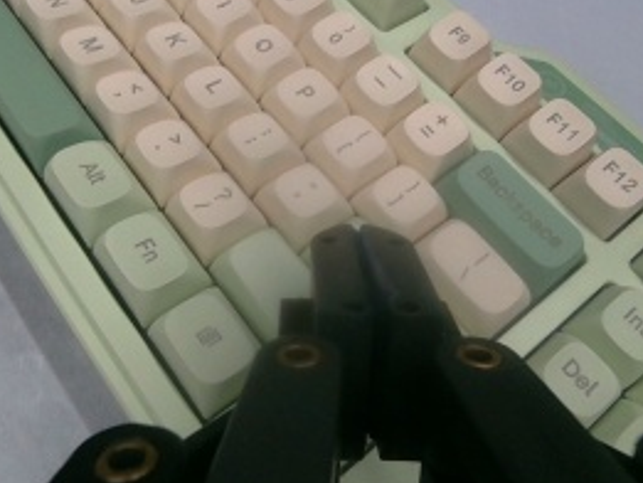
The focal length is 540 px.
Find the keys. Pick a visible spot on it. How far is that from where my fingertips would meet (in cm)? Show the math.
Where the fingertips would meet: at (354, 287), depth ≈ 11.2 cm
Keys: at (400, 203), depth ≈ 12.7 cm
Forward = object depth - fingertip depth = 12.7 - 11.2 = 1.5 cm
Right of the fingertips ≈ 1.2 cm
Down from the fingertips ≈ -1.9 cm
Total distance = sqrt(forward^2 + right^2 + down^2) = sqrt(1.5^2 + 1.2^2 + (-1.9)^2) = 2.7 cm
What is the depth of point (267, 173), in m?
0.128
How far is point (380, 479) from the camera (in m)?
0.104
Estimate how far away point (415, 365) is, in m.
0.076
